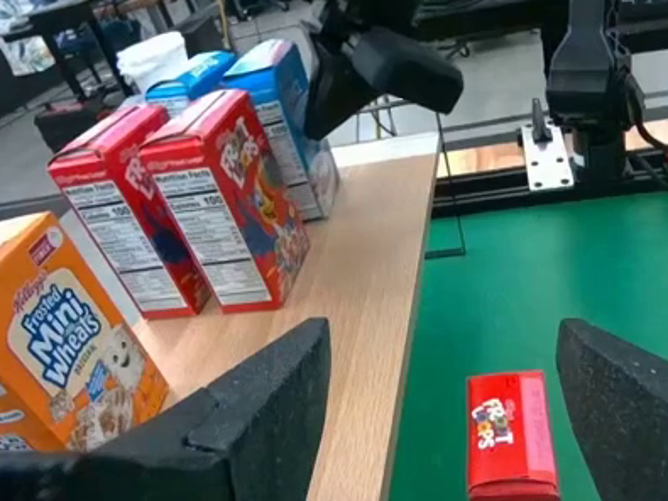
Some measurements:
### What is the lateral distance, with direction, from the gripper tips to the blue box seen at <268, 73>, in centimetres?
Estimate: 9.6 centimetres to the left.

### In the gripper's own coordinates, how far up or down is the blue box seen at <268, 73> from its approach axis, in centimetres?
The gripper should go 3.9 centimetres up.

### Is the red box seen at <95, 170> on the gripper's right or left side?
Left, no doubt.

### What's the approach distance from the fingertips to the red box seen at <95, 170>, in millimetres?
About 203 millimetres.

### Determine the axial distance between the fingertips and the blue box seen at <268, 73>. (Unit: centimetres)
28.6 centimetres along the approach axis.

